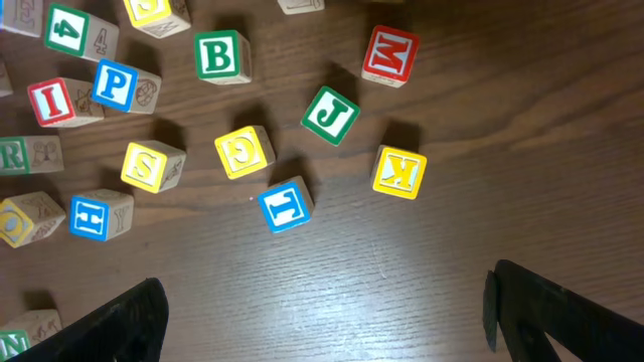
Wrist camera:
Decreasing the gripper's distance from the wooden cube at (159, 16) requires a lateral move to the left.
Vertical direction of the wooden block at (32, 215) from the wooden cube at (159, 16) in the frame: down
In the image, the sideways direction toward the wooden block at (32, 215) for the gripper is left.
